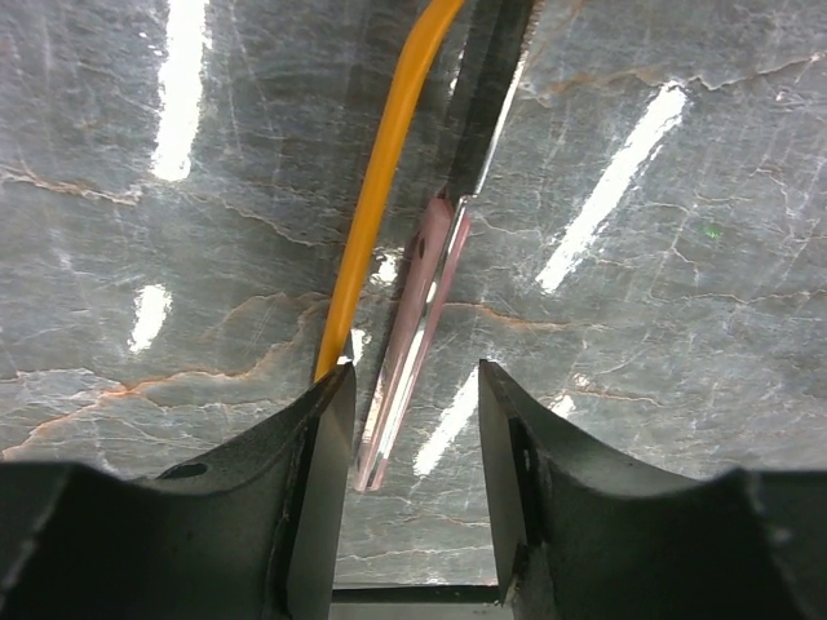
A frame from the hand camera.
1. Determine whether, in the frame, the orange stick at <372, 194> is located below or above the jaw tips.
Above.
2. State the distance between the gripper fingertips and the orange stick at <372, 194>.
6 cm.
